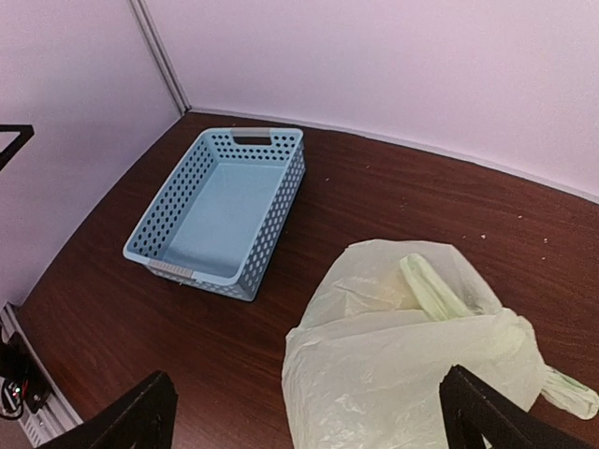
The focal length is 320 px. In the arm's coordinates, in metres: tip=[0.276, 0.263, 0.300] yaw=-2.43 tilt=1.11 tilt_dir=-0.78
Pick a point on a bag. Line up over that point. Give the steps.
Bag: at (391, 318)
Spot straight below the gripper: (340, 418)
Offset right in the image ≈ 0.047 m
Offset up in the image ≈ 0.089 m
Image right, in the arm's axes = (cos(yaw), sin(yaw)) = (cos(-2.43), sin(-2.43)) = (-0.757, -0.653)
Image up, in the arm's axes = (-sin(yaw), cos(yaw)) = (0.653, -0.757)
Move = offset right × image right + offset up × image up = 0.047 × (-0.757, -0.653) + 0.089 × (0.653, -0.757) = (0.023, -0.098) m
New position = tip + move = (0.276, 0.263) + (0.023, -0.098) = (0.299, 0.165) m
Distance to move = √(0.023² + (-0.098)²) = 0.101 m
Already lined up (within 0.02 m)? 0.101 ≥ 0.02, so no
